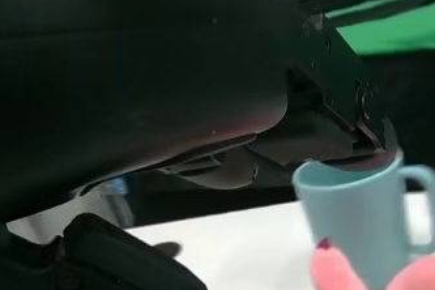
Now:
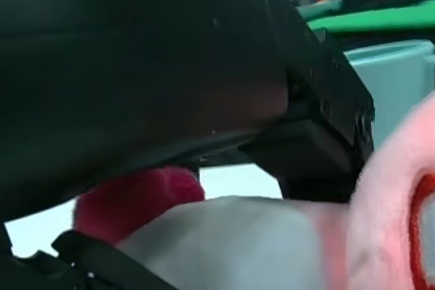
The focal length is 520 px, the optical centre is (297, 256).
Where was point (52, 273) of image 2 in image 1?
on the gripper
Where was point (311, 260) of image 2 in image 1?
out of view
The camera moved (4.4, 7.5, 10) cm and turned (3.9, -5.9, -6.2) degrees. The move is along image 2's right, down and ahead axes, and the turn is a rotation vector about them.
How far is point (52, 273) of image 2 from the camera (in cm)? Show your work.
Match in image 1: it moves with the camera, so can't triangulate
Depth ≈ 7.8 cm
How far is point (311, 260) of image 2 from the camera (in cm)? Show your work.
Match in image 1: out of view, so can't triangulate
Depth ≈ 8.9 cm
